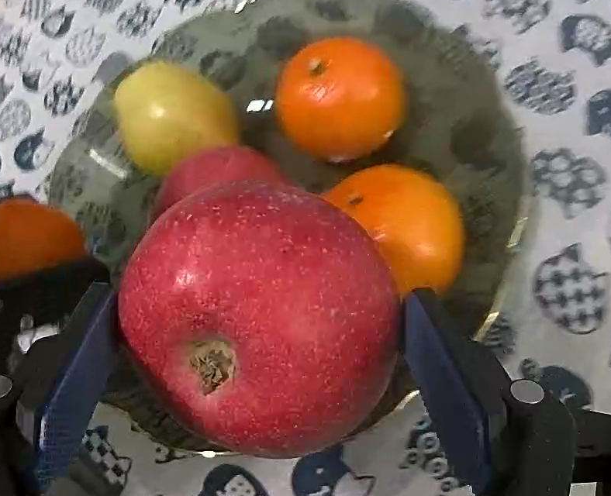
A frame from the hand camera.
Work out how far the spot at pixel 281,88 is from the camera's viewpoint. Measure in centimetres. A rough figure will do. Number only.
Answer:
23
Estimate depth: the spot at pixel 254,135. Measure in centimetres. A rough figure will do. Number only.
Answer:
28
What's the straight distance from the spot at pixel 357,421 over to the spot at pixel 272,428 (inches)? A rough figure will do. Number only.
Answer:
1
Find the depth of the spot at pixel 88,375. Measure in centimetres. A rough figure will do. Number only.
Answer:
9
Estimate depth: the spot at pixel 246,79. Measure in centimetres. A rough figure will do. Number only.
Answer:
30
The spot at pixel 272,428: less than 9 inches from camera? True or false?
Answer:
True.
